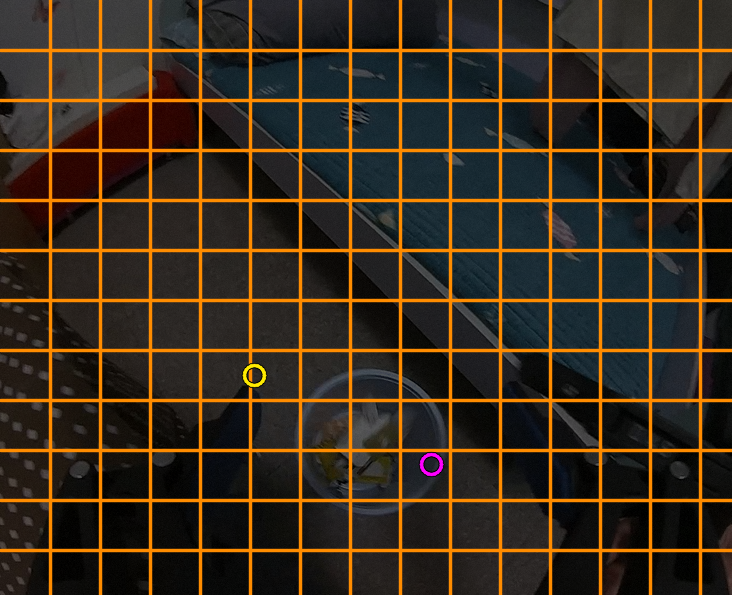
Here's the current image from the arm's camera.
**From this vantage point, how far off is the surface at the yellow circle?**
Around 786 mm

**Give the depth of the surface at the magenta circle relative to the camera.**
Around 508 mm

